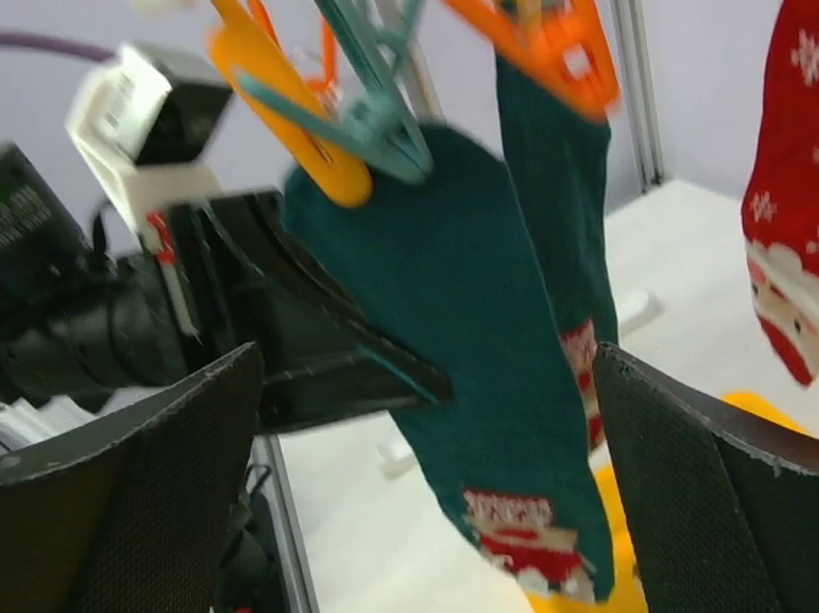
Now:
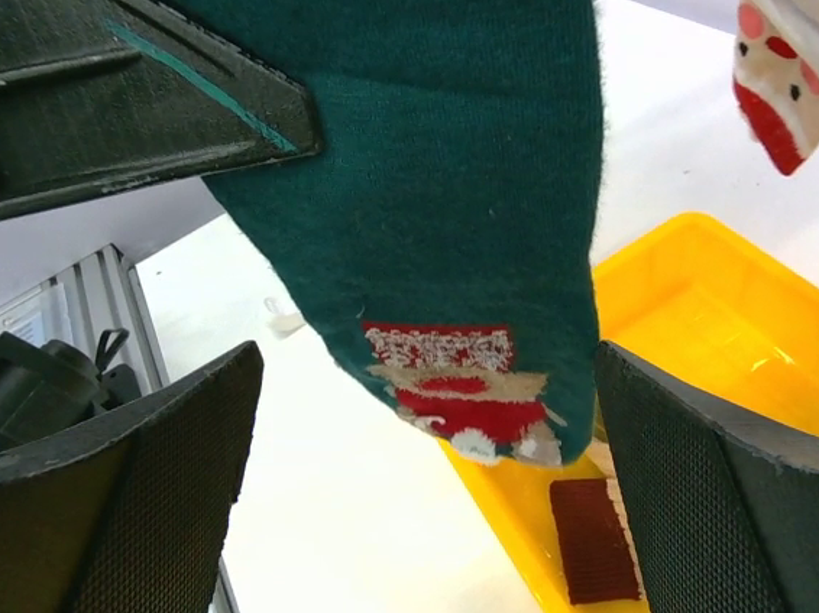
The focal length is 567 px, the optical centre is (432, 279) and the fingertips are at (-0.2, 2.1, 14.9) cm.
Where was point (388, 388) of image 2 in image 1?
[474, 532]
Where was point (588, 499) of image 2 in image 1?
out of view
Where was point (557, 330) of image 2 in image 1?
[579, 501]
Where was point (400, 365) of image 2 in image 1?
[483, 516]
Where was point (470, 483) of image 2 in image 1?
out of view
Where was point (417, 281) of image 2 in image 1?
[495, 468]
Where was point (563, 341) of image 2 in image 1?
[583, 509]
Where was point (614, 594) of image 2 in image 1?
out of view
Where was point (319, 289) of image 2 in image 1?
[440, 467]
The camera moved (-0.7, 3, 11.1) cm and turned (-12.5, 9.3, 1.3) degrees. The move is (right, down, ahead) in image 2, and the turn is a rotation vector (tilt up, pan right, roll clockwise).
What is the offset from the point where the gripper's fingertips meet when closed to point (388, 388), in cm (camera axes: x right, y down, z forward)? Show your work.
In image 1: (474, 532)
Lens distortion: too large to triangulate
Estimated depth ≈ 17.4 cm
Right of the camera = (x - centre x) · depth / focal length = (388 - 432) · 17.4 / 567 = -1.4 cm
Down from the camera = (y - centre y) · depth / focal length = (388 - 279) · 17.4 / 567 = 3.3 cm
From the fingertips = (right, down, depth) - fingertips = (-1.4, 3.3, 17.4) - (-0.2, 2.1, 14.9) = (-1.2, 1.2, 2.5) cm
Would the fingertips close on that exact spot? no
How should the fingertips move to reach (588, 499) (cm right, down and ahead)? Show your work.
In image 1: out of view, so can't triangulate
Estimated depth ≈ 33.5 cm
Right of the camera = (x - centre x) · depth / focal length = (588 - 432) · 33.5 / 567 = 9.2 cm
Down from the camera = (y - centre y) · depth / focal length = (499 - 279) · 33.5 / 567 = 13.0 cm
From the fingertips = (right, down, depth) - fingertips = (9.2, 13.0, 33.5) - (-0.2, 2.1, 14.9) = (9.4, 10.9, 18.6) cm
Would the fingertips close on that exact spot? no
